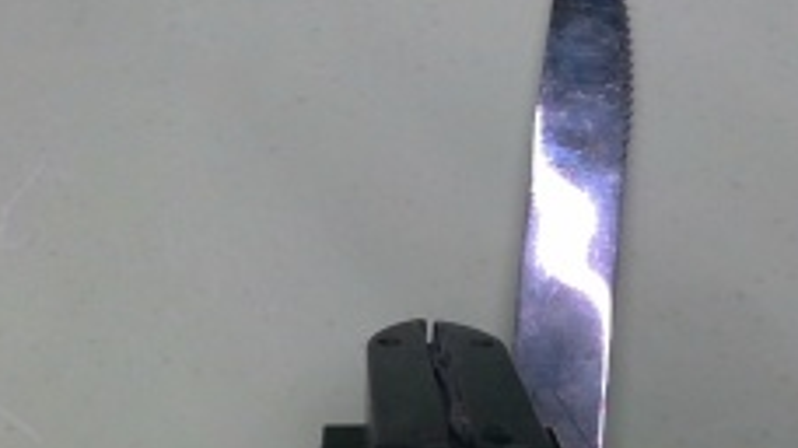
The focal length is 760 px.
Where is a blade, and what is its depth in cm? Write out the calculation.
Location: (579, 183)
Edges: (530, 193), (621, 200)
Span in the image = sqrt((621 - 530)**2 + (200 - 193)**2) = 91 px
Physical span ~ 1.4 cm
Depth = focal length * physical span / span in the image = 760 * 1.4 / 91 = 11.7 cm
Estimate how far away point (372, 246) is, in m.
0.13
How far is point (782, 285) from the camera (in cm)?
11.2
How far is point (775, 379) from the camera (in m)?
0.11
